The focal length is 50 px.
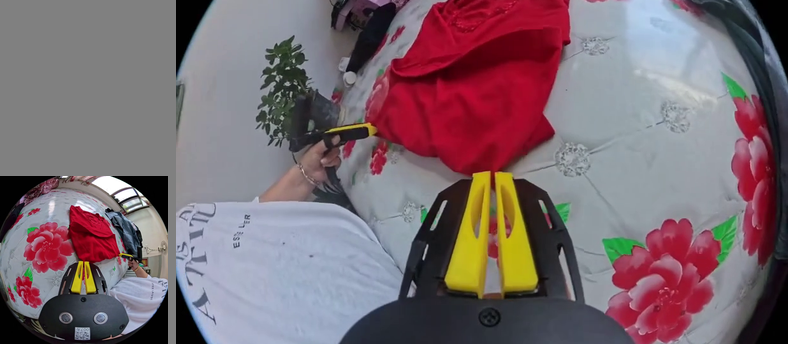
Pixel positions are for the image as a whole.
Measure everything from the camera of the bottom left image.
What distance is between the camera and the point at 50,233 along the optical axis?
0.470 feet

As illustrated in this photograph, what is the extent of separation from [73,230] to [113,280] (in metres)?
0.365

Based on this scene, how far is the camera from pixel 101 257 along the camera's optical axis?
0.718 feet

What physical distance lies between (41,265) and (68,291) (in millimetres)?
141

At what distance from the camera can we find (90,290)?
62mm

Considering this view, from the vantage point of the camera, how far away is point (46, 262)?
134mm

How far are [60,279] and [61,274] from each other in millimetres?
20

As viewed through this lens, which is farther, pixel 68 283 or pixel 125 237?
pixel 125 237

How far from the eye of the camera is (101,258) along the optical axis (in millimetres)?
220

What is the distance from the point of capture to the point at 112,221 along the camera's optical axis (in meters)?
0.474

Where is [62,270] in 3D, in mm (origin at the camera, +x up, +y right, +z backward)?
(-30, -76, -158)

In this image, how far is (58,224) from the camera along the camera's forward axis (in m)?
0.159

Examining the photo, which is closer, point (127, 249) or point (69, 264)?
point (69, 264)

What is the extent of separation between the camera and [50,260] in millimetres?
140

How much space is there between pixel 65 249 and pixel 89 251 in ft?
0.309

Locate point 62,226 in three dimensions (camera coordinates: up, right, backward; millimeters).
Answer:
(153, -98, -169)

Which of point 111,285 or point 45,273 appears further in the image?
point 111,285
